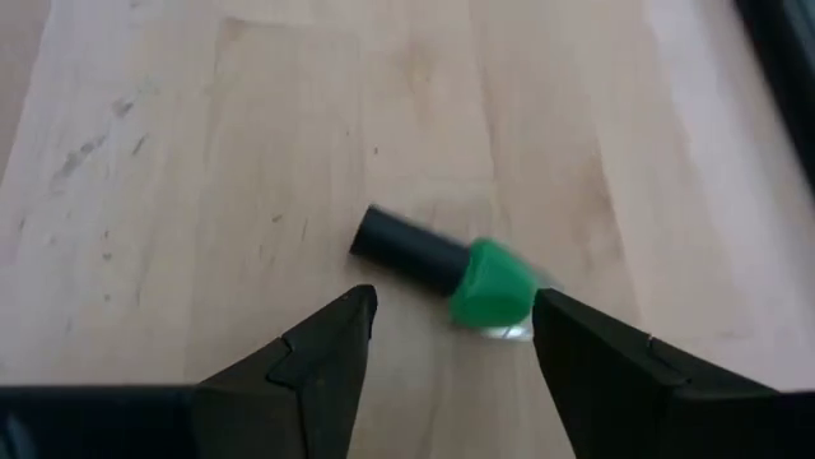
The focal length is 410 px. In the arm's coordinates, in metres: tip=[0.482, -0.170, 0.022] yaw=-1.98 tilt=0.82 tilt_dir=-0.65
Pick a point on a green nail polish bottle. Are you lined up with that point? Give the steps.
Green nail polish bottle: at (490, 286)
Going straight down, the gripper lands at: (431, 315)
Error right in the image ≈ 0.013 m
Error up in the image ≈ 0.006 m
Image right, in the arm's axes = (cos(yaw), sin(yaw)) = (cos(-1.98), sin(-1.98)) = (-0.398, -0.917)
Image up, in the arm's axes = (-sin(yaw), cos(yaw)) = (0.917, -0.398)
Move = error right * image right + error up * image up = 0.013 * (-0.398, -0.917) + 0.006 * (0.917, -0.398) = (0.000, -0.014) m
Target = tip + move = (0.482, -0.170) + (0.000, -0.014) = (0.482, -0.184) m
Length of the move = sqrt(0.000^2 + (-0.014)^2) = 0.014 m
Lined up (within 0.02 m)? 0.014 < 0.02, so yes
